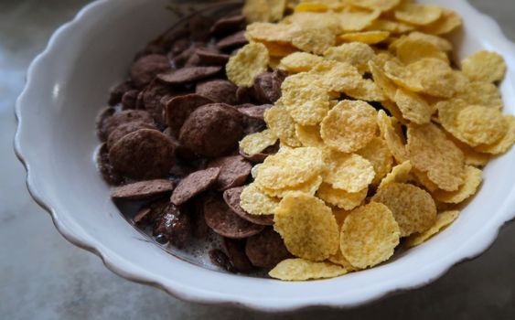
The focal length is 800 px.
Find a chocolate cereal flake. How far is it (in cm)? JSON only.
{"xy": [142, 190], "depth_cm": 27.2}
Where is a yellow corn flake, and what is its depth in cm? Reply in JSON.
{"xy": [305, 270], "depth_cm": 25.0}
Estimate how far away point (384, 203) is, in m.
0.259
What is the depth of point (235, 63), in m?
0.304
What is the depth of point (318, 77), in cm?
28.8
